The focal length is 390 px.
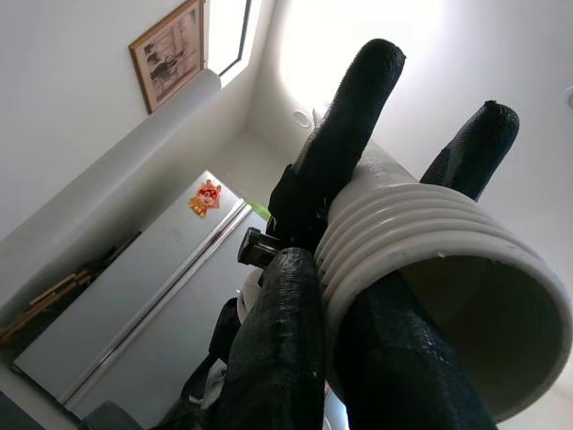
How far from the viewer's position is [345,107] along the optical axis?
128mm

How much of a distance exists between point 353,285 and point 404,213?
0.059 ft

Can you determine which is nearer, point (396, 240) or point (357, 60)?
point (396, 240)

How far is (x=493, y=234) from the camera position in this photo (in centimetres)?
6.5

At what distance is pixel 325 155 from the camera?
0.129 m

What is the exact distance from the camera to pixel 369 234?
0.238 feet

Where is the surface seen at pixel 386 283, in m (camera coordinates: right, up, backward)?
(0.017, -0.012, -0.065)

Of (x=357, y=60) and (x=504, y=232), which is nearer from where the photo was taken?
(x=504, y=232)

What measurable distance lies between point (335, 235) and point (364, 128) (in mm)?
60

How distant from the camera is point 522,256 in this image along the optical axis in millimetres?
62

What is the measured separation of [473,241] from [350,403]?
0.034 metres

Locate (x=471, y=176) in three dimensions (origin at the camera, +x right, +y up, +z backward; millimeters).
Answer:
(69, 14, -142)

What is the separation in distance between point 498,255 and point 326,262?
31 mm

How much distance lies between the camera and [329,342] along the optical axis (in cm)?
6.9

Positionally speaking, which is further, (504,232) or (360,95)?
(360,95)

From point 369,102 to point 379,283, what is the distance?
0.082 metres

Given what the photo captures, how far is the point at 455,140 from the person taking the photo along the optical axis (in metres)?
0.149

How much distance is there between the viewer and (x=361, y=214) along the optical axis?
0.081m

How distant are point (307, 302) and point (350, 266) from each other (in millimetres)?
11

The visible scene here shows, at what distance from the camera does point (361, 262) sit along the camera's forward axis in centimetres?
6.8

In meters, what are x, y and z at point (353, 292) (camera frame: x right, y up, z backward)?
(0.011, -0.013, -0.066)
